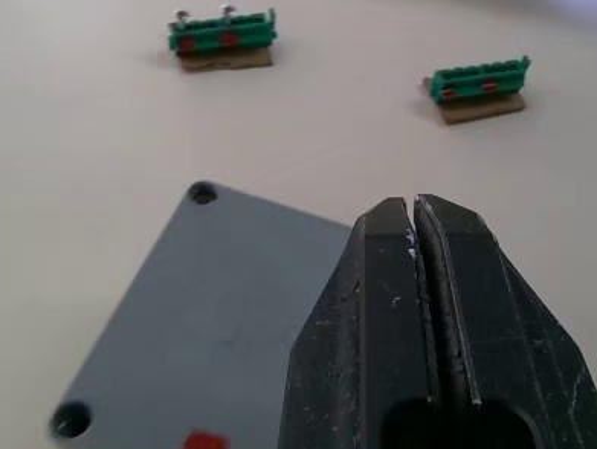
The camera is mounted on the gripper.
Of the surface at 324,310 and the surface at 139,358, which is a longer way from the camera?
the surface at 139,358

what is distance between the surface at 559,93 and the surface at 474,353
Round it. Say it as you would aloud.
eleven inches

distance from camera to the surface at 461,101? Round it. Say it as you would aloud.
eleven inches

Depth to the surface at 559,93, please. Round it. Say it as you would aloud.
twelve inches

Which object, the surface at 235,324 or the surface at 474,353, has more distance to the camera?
the surface at 235,324

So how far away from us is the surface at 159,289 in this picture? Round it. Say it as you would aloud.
six inches

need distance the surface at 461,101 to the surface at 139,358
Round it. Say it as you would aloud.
eight inches

